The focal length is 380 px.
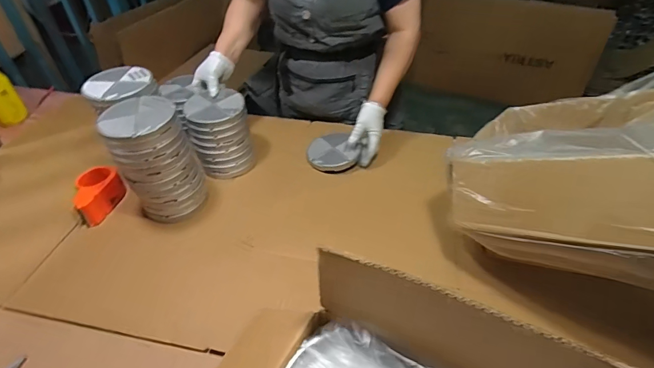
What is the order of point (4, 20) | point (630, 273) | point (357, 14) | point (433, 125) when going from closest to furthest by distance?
point (630, 273) < point (357, 14) < point (4, 20) < point (433, 125)

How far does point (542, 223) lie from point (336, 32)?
23.67 inches

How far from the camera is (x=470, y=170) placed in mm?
628

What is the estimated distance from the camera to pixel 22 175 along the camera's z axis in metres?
0.921

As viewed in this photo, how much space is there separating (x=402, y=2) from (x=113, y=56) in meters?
1.374

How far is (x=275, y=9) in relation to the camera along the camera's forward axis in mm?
908

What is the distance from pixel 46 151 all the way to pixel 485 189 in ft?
3.354

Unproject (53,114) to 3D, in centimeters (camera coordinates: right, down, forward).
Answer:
(-83.7, -21.2, 117.8)

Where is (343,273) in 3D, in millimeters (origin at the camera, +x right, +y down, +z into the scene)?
(19, 98, 423)

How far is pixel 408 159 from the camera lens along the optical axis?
910 mm

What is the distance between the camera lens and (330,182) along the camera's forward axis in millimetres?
870

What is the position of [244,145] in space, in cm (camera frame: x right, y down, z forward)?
(-18.8, -8.9, 87.6)

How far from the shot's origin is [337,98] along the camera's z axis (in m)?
1.009

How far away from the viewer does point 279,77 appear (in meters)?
1.040

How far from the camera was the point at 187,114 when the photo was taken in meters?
0.837

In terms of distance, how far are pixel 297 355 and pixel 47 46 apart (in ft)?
5.285

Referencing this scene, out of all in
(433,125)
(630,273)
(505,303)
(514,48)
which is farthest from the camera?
(433,125)

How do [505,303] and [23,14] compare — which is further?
[23,14]

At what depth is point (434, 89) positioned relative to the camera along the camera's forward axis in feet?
6.821

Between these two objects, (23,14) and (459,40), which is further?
(459,40)

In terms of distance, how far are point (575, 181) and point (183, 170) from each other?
67.2cm

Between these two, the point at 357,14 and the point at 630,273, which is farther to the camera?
the point at 357,14

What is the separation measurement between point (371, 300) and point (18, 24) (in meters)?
1.603
